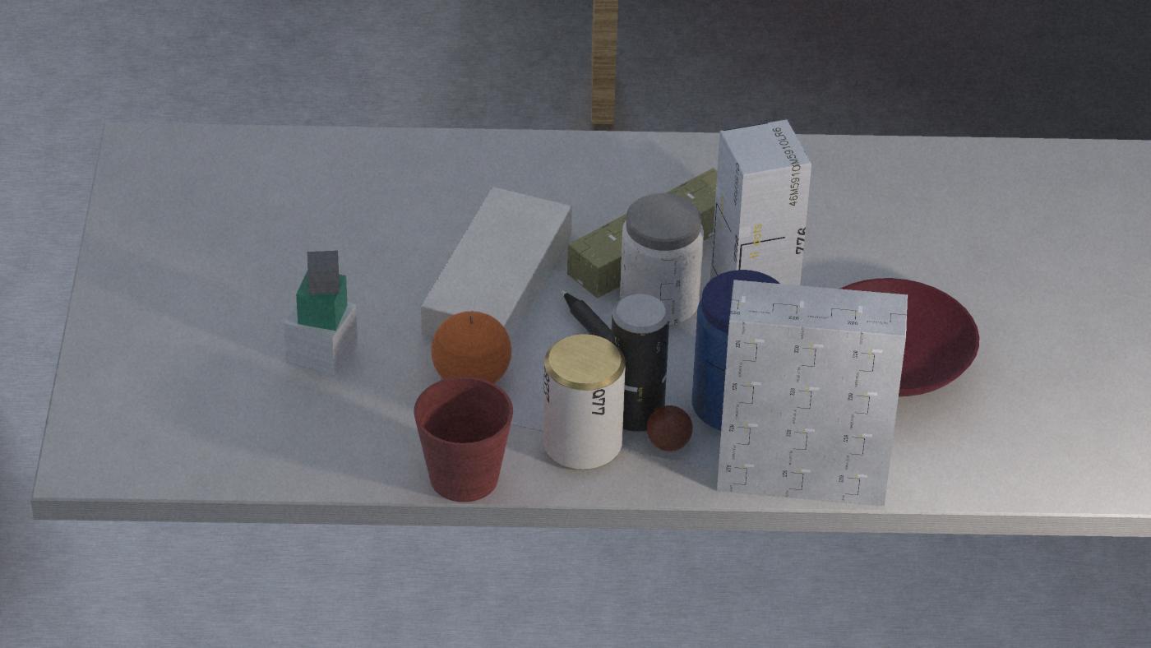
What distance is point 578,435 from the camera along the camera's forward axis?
2702 millimetres

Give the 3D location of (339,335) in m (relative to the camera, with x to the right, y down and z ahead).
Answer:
(-0.225, 0.011, 2.804)

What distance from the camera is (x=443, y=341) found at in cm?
277.6

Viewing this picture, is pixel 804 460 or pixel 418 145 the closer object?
pixel 804 460

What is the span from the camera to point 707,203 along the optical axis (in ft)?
9.721

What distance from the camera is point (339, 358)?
2.821m

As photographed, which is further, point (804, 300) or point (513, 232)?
point (513, 232)

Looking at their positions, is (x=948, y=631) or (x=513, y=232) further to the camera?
(x=948, y=631)

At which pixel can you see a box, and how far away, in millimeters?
(811, 391), 2623 millimeters

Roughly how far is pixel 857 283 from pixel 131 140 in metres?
0.783

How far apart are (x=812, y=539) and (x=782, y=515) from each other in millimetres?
1136

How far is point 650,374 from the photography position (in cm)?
272.3

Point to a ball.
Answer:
[669,428]

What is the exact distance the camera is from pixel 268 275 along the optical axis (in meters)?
2.932

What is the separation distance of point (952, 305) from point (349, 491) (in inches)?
24.34

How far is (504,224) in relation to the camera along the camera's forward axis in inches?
115.66

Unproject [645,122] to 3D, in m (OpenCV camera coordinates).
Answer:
(0.107, -0.306, 4.474)

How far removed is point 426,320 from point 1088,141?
758 millimetres

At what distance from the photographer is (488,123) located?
175.72 inches
